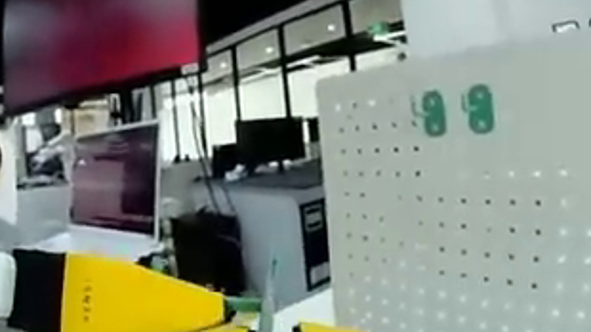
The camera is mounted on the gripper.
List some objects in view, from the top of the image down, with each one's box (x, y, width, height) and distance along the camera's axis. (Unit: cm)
1. green pegboard hook: [461, 84, 35, 51]; 33.6 cm
2. green pegboard hook: [412, 90, 36, 47]; 37.7 cm
3. computer monitor: [236, 118, 69, 52]; 307.5 cm
4. computer monitor: [71, 120, 89, 120]; 81.2 cm
5. computer monitor: [212, 143, 26, 34]; 300.2 cm

